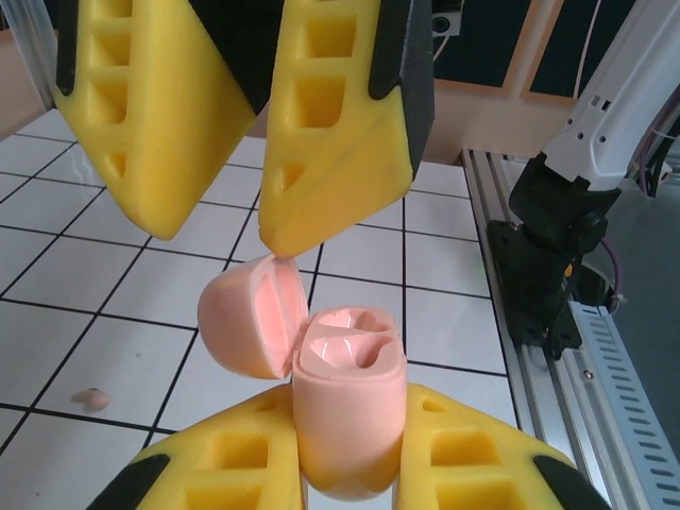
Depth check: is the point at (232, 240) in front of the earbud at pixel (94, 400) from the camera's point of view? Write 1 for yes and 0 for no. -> 0
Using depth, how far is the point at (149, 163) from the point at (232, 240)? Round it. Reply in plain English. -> In the real scene, the point at (149, 163) and the point at (232, 240) are separated by 41 centimetres, point to point.
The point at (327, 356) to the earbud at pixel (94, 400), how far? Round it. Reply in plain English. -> The direct distance between the point at (327, 356) and the earbud at pixel (94, 400) works out to 33 centimetres.
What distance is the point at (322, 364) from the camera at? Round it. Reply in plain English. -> The estimated depth of the point at (322, 364) from the camera is 7 centimetres.
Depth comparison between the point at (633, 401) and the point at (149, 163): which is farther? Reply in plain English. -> Looking at the point at (633, 401) and the point at (149, 163), the one further back is the point at (633, 401).
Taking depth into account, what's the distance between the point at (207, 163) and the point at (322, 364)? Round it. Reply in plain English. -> distance from the point at (207, 163) to the point at (322, 364) is roughly 7 centimetres
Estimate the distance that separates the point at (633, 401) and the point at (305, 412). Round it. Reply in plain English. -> In the real scene, the point at (633, 401) and the point at (305, 412) are separated by 44 centimetres, point to point.
